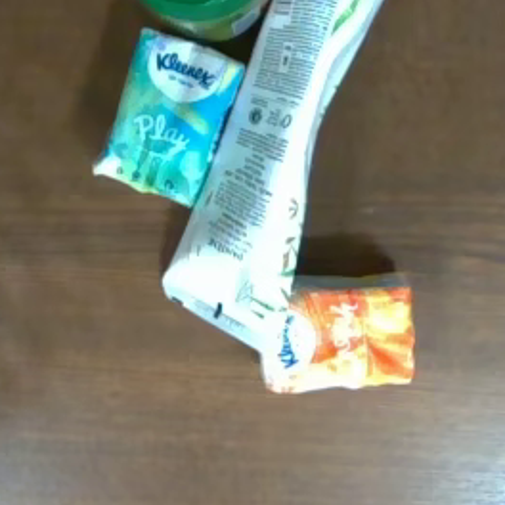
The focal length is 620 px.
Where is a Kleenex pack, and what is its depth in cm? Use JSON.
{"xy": [180, 88], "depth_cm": 28.9}
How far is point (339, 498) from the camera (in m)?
0.34
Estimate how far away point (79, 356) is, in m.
0.33
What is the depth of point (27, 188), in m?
0.33
